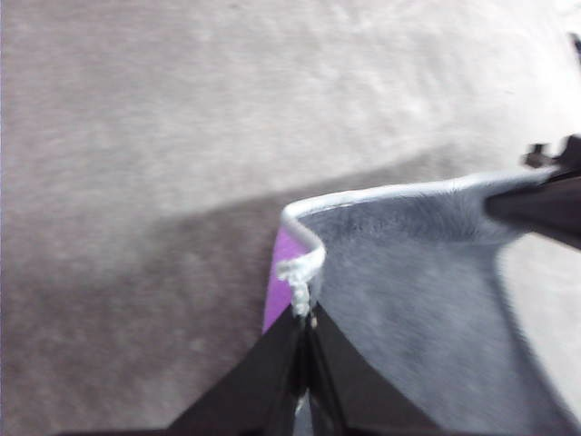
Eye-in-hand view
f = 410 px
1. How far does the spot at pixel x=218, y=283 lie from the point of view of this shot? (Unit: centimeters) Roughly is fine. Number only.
15
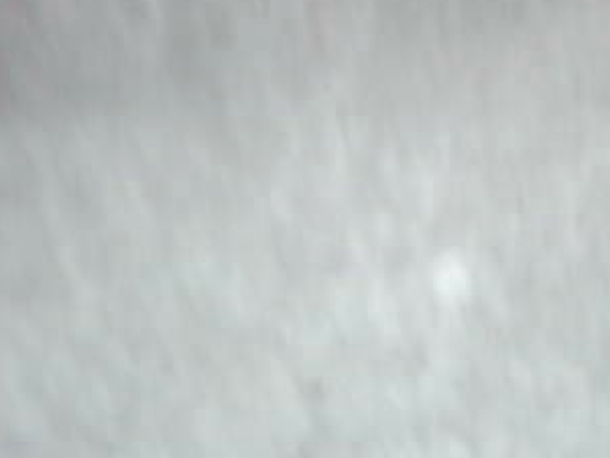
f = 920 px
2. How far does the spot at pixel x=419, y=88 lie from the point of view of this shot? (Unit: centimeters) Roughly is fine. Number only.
20
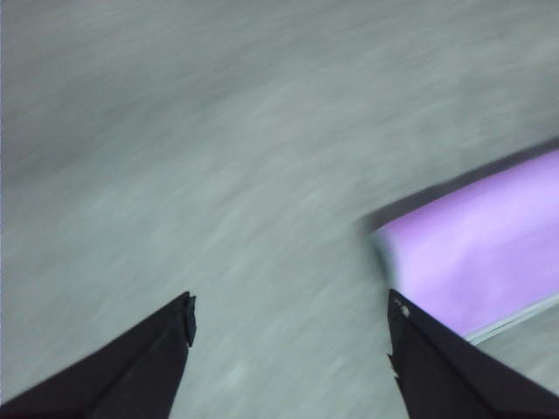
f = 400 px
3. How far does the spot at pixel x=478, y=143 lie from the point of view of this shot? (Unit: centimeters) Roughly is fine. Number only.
32
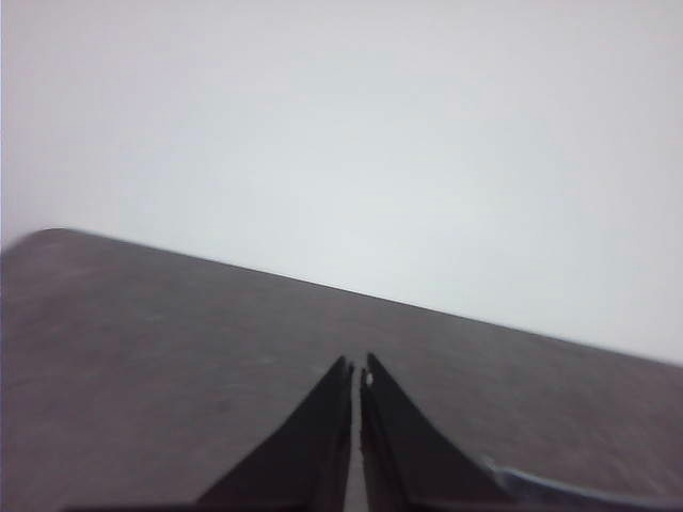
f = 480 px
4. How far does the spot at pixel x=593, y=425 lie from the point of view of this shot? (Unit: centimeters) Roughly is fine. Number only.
64
